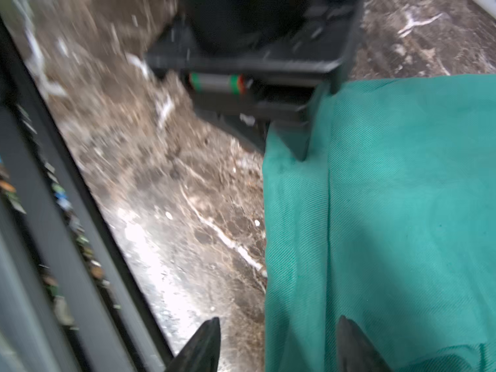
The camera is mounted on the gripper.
How far away is the teal cloth seen at <430, 216> from the hand's fingertips in cm?
Answer: The teal cloth seen at <430, 216> is 16.1 cm away.
